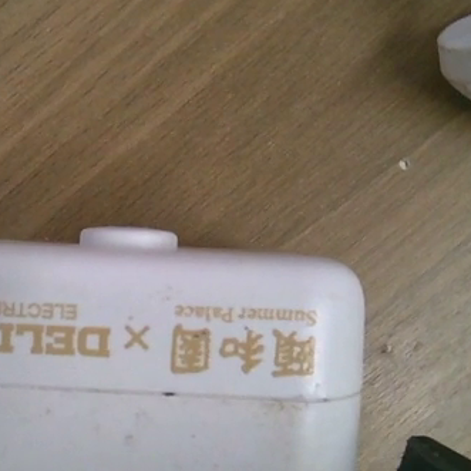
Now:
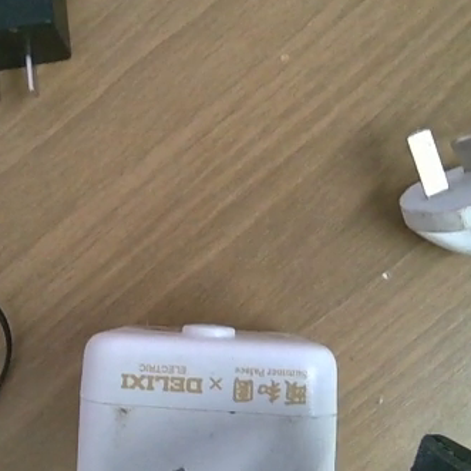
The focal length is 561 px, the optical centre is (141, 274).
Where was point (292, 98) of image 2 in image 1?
out of view
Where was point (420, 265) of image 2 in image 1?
[454, 149]
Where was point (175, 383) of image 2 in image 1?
[56, 338]
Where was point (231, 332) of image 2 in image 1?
[170, 239]
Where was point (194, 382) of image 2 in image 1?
[93, 335]
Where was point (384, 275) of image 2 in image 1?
[402, 164]
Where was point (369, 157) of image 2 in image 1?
out of view
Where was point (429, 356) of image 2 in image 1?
[459, 283]
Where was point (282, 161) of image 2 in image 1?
out of view
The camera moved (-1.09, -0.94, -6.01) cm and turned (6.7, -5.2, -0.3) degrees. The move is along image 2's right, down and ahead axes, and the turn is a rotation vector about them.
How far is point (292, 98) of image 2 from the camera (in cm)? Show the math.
In image 1: out of view, so can't triangulate
Estimated depth ≈ 17.7 cm
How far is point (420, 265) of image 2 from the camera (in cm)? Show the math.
In image 1: (454, 149)
Lens distortion: small
Without the rotation = (454, 149) rotated by (-6.7, 5.2, 0.3) degrees = (518, 213)
Shift in x = 518 − 420 = 98 px
Pixels from centre = 518 − 141 = 377 px
Depth = (focal length × move right − pixels from centre × move ahead) / shift = (561 × (-1.09) − 377 × (-6.01)) / 98 = (-611.49 − (-2265.77)) / 98 = 1654.28 / 98 = 16.9 cm
